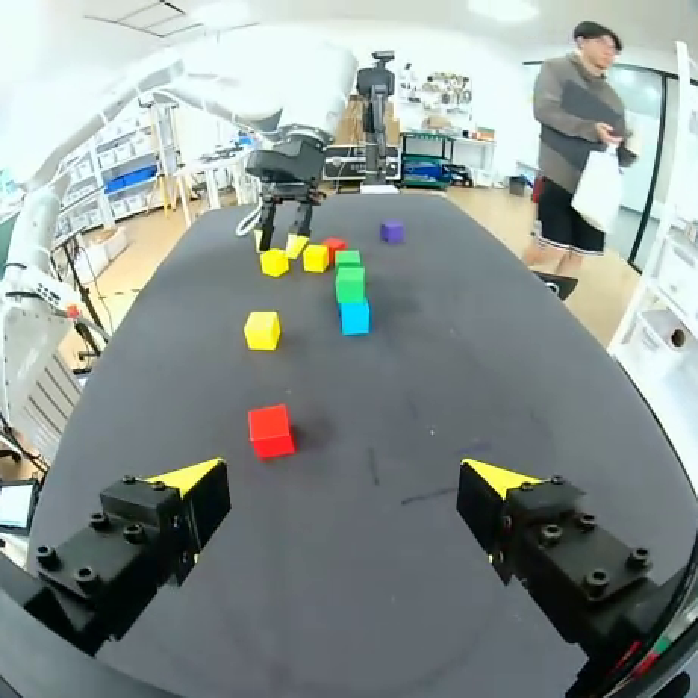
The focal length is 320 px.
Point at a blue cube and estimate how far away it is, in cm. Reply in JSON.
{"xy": [356, 318], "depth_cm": 34.9}
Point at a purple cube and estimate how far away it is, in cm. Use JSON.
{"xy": [391, 230], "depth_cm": 54.1}
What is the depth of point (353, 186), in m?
3.609
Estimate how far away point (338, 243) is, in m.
0.481
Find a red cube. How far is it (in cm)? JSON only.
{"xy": [270, 430], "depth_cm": 23.2}
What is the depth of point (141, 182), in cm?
326.7
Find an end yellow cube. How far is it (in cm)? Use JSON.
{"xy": [317, 253], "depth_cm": 45.7}
